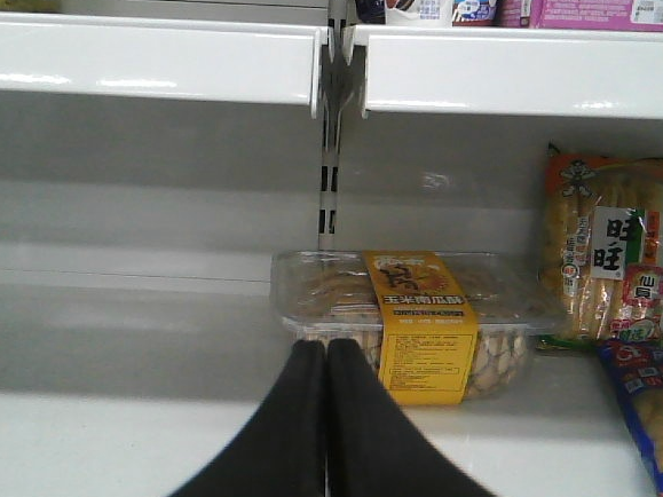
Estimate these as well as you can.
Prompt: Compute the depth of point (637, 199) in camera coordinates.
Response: The depth is 556 mm.

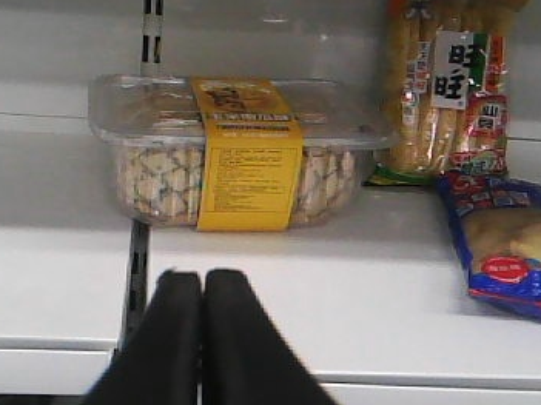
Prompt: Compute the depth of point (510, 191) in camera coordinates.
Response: The depth is 649 mm.

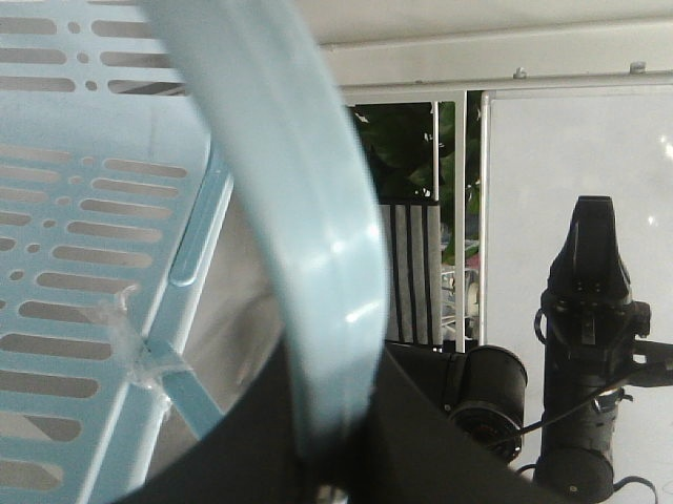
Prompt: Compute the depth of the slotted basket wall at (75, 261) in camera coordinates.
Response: The depth is 267 mm.

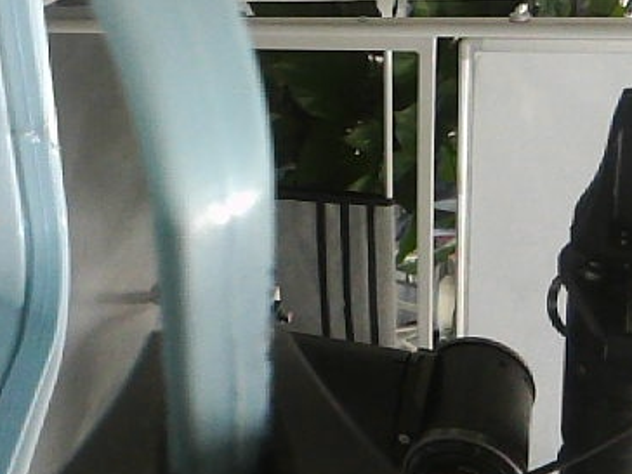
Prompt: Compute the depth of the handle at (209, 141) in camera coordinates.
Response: The depth is 75 mm.

